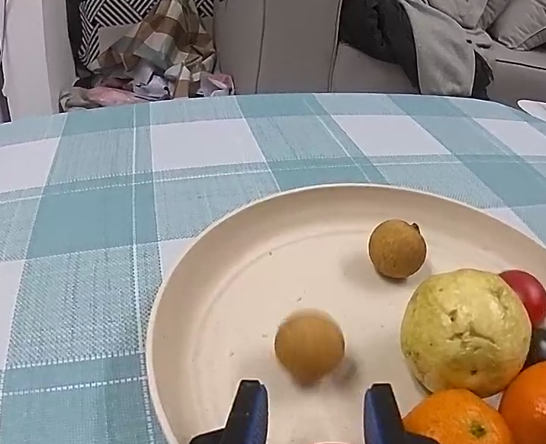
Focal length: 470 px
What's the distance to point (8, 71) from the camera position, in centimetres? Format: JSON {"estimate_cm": 146.6}
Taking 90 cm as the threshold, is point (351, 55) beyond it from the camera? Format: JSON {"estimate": true}
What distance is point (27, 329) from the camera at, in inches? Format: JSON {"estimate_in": 8.8}
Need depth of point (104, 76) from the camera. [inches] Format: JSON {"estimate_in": 86.8}
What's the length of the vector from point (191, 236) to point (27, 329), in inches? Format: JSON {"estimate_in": 4.6}
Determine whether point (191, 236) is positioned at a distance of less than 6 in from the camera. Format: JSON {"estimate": false}
